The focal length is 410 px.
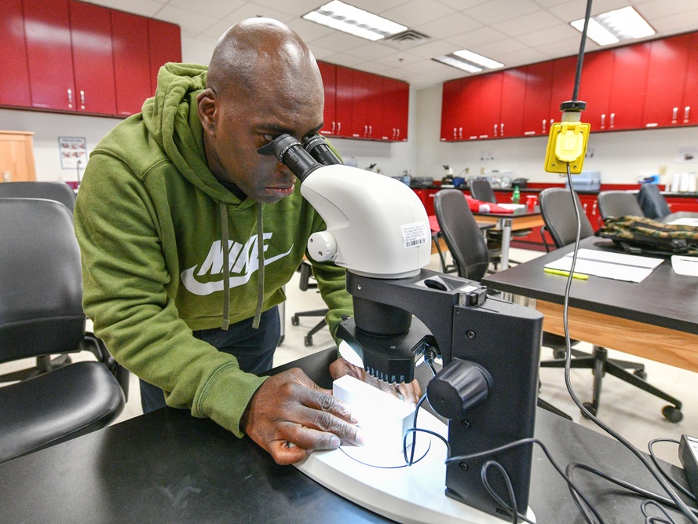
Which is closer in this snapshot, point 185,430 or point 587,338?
point 185,430

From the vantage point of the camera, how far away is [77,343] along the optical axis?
1.26 metres

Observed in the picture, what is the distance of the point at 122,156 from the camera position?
700 mm

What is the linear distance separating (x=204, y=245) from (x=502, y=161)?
669cm

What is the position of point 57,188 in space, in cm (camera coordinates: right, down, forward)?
(-155, -39, 225)

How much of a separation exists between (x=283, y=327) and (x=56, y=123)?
3763 millimetres

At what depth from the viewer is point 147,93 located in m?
4.59

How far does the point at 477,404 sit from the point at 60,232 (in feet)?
4.47

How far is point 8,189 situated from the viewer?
7.12 feet

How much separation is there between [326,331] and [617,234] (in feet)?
5.97

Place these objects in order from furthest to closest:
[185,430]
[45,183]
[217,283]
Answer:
1. [45,183]
2. [217,283]
3. [185,430]

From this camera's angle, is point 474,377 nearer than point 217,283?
Yes

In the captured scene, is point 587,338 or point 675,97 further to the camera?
point 675,97

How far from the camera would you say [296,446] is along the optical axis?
1.63 feet

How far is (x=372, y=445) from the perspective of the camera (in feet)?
1.66

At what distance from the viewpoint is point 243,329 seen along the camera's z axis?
1.11m

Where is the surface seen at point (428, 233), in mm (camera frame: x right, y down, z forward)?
(90, -32, 461)

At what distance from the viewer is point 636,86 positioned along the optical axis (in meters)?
4.94

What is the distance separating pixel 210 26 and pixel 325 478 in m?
5.40

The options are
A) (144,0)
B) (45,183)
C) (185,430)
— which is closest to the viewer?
(185,430)

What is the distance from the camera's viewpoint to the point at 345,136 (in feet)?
21.4

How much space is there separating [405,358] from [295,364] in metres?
0.39

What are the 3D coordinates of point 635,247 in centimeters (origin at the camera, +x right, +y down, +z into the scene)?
(111, -5, 155)
